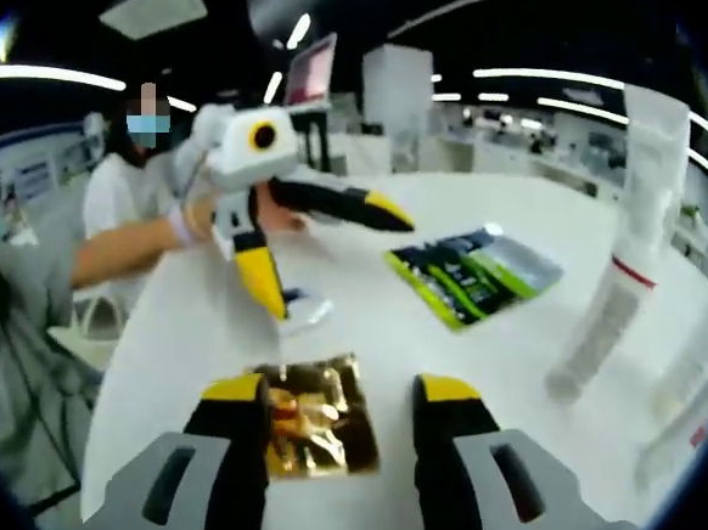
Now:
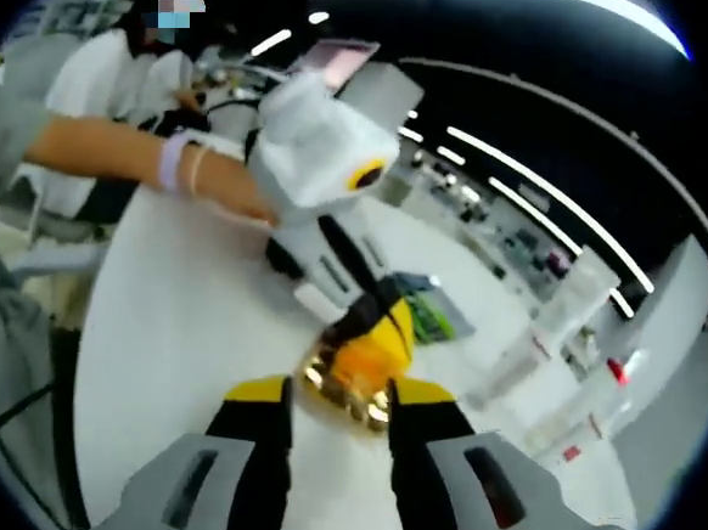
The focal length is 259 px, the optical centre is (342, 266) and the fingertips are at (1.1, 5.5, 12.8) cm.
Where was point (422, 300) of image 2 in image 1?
[476, 262]
